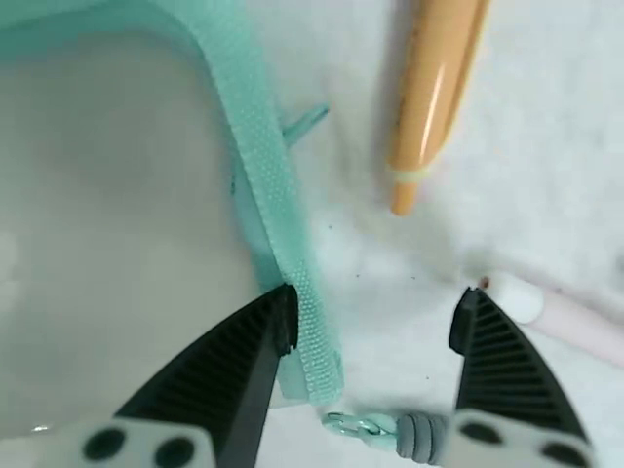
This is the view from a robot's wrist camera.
For this image, determine the depth of the surface at 457,223. In centimetres, please.
11.3 centimeters or so.
For this image, determine the depth of the surface at 124,98. In centimetres, please.
10.1 centimeters or so.
For this image, determine the depth of the surface at 365,188. In centimetres, please.
10.9 centimeters or so.
For this image, determine the depth of the surface at 2,142. In centimetres, please.
10.9 centimeters or so.
For this image, determine the depth of the surface at 160,223. In centimetres, please.
12.2 centimeters or so.
